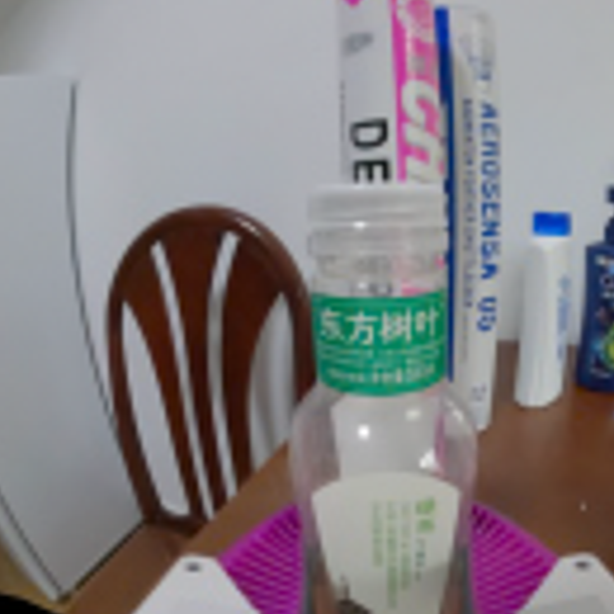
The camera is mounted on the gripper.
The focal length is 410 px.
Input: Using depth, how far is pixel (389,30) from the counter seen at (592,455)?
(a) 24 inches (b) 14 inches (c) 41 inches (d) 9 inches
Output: (b) 14 inches
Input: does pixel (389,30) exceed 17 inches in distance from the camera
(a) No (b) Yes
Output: (a) No
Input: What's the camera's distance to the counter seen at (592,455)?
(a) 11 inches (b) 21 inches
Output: (a) 11 inches
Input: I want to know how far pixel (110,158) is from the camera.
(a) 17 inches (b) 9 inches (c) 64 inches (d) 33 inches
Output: (d) 33 inches
